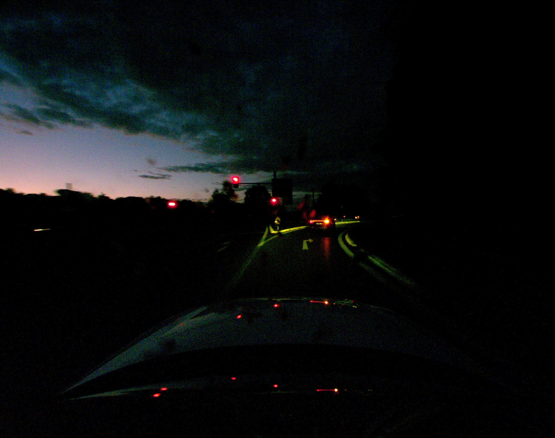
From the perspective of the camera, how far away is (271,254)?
859 cm

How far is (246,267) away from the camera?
6.52 metres

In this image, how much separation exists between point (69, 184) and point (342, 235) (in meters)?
37.7

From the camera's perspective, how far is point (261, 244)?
1177 centimetres

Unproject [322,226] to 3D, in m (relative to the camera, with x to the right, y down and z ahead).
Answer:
(3.42, 0.71, 17.14)

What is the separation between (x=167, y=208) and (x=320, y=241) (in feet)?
181

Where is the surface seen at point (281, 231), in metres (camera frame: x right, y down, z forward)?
(0.04, 1.29, 20.01)

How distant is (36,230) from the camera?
30217 mm

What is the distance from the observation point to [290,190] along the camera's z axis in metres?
26.0

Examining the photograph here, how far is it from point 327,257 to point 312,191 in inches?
1551

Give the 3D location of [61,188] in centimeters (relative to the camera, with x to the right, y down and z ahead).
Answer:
(-2960, -392, 2794)

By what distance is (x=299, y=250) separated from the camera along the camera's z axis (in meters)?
9.59

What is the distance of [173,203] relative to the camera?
59.9 metres

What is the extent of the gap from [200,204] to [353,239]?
5582 cm

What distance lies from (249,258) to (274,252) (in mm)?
1528

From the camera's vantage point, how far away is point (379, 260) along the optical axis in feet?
21.9

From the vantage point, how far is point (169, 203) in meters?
58.5
